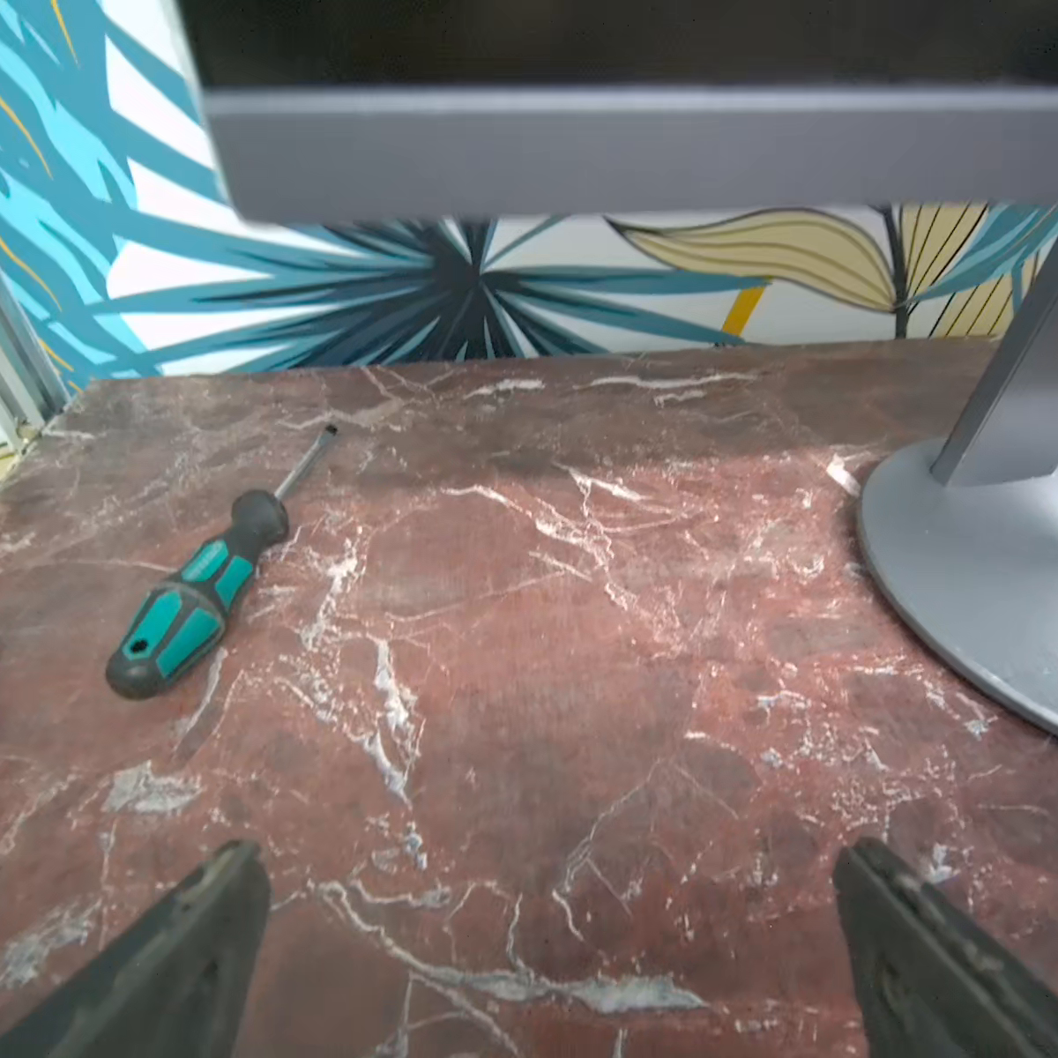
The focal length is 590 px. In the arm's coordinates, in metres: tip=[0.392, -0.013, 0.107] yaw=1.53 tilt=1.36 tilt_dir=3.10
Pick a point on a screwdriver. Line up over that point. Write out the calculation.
Screwdriver: pixel (176, 633)
Going straight down, the gripper lands at: (539, 1037)
Gap right in the picture ≈ -0.138 m
Gap up in the picture ≈ 0.106 m
Picture right, in the arm's axes = (cos(yaw), sin(yaw)) = (cos(1.53), sin(1.53)) = (0.041, 0.999)
Picture up, in the arm's axes = (-sin(yaw), cos(yaw)) = (-0.999, 0.041)
Move = gap right · picture right + gap up · picture up = -0.138 · (0.041, 0.999) + 0.106 · (-0.999, 0.041) = (-0.112, -0.134) m
Target = tip + move = (0.392, -0.013) + (-0.112, -0.134) = (0.280, -0.147) m
Length of the move = √((-0.112)² + (-0.134)²) = 0.175 m
Lined up before moving (within 0.02 m)? 0.175 ≥ 0.02, so no
